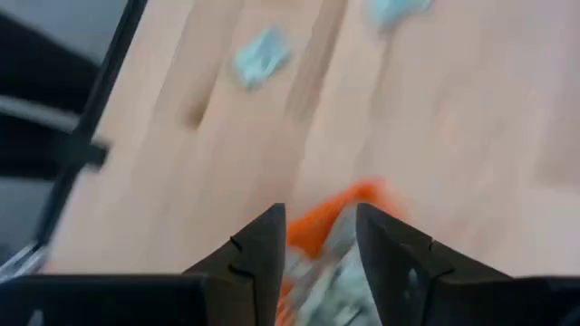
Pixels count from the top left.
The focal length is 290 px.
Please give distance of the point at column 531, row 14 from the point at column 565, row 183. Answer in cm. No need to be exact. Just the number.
15
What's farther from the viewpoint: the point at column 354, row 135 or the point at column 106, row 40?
point at column 106, row 40
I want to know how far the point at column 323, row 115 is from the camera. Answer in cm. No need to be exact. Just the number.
26
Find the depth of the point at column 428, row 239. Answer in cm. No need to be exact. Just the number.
8
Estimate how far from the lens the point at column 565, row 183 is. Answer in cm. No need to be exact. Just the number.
24
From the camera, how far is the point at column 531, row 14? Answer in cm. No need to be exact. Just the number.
26
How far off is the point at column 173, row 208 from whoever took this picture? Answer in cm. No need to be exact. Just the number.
25
